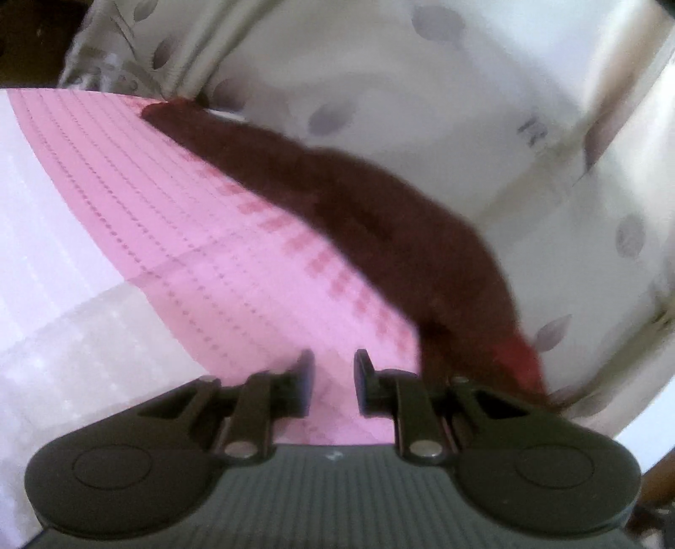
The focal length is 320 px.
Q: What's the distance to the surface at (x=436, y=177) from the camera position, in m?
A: Maybe 0.462 meters.
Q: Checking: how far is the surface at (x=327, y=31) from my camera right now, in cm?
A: Roughly 41.3 centimeters.
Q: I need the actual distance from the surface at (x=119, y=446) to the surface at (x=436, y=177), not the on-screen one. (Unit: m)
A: I get 0.504 meters.
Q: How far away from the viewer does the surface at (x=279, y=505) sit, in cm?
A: 4.4 centimeters from the camera.
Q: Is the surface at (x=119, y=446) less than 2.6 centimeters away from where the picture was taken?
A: no
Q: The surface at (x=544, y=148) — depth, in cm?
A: Depth: 38.1 centimeters.
